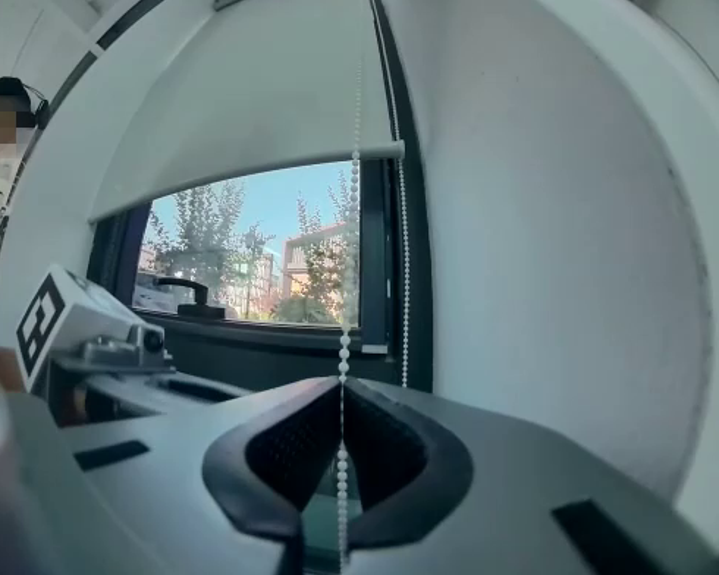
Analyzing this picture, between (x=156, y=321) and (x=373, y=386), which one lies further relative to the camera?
(x=156, y=321)

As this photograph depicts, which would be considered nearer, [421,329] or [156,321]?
[421,329]

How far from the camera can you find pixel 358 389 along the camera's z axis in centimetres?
9.7

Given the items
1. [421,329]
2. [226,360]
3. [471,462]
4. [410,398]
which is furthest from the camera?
[226,360]

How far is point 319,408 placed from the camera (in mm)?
87

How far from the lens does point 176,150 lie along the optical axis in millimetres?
299

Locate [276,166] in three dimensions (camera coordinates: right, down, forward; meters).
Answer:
(-0.115, -0.170, 0.272)

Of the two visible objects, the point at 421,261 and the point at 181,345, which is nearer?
the point at 421,261

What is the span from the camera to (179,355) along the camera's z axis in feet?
1.02

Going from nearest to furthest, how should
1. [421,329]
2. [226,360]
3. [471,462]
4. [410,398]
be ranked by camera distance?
[471,462] < [410,398] < [421,329] < [226,360]

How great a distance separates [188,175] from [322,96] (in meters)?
0.26

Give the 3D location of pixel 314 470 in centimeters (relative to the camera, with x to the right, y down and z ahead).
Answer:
(-1.9, 8.2, 8.3)

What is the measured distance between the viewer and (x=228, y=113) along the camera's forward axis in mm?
297

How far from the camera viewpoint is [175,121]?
0.31m

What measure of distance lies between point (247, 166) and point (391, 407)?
0.34 m

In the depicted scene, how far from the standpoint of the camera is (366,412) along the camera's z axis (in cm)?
8.8

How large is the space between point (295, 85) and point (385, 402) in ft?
1.52

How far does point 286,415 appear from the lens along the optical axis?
69mm

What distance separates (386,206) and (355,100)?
0.17m

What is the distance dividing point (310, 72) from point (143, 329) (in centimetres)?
46.1

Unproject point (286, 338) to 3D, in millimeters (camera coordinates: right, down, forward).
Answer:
(-98, 70, 289)

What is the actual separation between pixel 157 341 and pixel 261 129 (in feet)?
1.08

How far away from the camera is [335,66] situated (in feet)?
0.94
